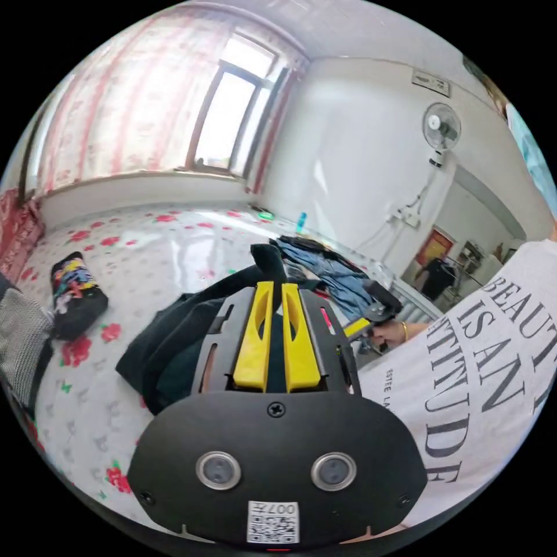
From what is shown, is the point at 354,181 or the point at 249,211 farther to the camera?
the point at 249,211

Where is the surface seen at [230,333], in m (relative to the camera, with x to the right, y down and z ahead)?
(-0.025, 0.026, 0.078)

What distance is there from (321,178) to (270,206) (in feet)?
2.561

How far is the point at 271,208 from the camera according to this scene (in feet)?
6.750

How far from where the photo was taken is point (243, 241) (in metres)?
1.110

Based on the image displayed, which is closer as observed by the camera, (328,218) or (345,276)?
(345,276)

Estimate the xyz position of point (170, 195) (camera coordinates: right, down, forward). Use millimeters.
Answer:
(-1079, -855, 1269)

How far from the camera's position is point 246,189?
6.107ft

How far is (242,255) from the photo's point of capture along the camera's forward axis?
932 millimetres

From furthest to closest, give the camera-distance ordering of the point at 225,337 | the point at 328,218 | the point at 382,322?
the point at 328,218 > the point at 382,322 > the point at 225,337

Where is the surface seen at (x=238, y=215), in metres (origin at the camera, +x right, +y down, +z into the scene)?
(-0.442, -0.706, 1.612)

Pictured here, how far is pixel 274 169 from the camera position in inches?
72.06

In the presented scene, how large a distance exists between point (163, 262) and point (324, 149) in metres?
1.844

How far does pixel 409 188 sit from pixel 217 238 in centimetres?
167.9

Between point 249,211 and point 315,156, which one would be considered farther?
point 249,211

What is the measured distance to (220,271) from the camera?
744mm

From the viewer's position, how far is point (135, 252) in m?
0.640

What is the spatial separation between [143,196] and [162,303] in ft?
4.411

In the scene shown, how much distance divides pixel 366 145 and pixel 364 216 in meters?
0.743

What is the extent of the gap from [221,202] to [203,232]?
3.140 ft

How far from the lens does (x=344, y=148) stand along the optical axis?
1263mm

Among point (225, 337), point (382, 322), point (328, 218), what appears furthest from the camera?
point (328, 218)

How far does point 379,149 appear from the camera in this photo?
42.16 inches
